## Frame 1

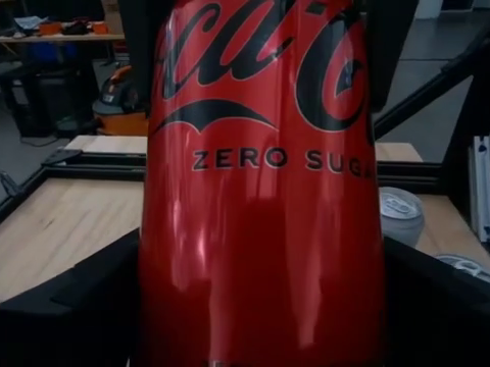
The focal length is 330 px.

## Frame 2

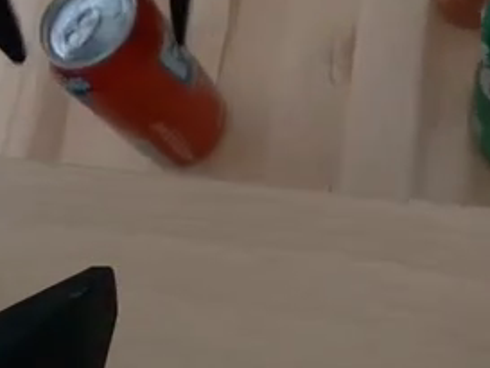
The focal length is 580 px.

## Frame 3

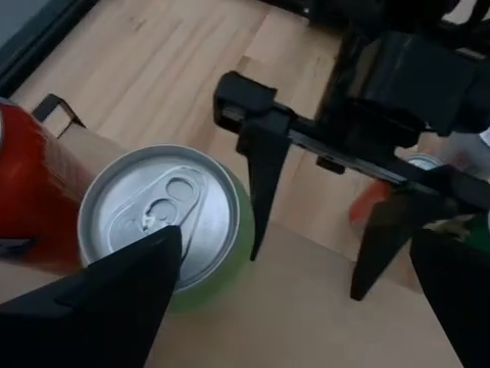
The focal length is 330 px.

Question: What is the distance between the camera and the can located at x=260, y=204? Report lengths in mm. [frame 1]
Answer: About 69mm from the camera.

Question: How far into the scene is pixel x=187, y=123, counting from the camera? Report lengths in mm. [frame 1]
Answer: It's 77mm away.

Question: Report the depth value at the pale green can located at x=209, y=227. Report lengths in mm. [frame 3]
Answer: The pale green can located at x=209, y=227 sits about 115mm away.

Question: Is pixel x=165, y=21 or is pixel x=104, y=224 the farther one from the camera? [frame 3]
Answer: Pixel x=165, y=21 is further away.

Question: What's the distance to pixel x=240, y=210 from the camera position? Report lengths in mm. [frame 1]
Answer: 69mm, roughly.

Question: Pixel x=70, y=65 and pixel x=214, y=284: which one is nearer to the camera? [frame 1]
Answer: Pixel x=214, y=284 is nearer.

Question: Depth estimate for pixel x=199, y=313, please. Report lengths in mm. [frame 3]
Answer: 215mm, roughly.

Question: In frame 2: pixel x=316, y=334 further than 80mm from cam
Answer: Yep.

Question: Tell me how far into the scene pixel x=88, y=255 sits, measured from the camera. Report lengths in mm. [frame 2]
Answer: 214mm, roughly.

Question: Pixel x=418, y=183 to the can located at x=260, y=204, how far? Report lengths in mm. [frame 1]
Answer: Looks like 567mm.

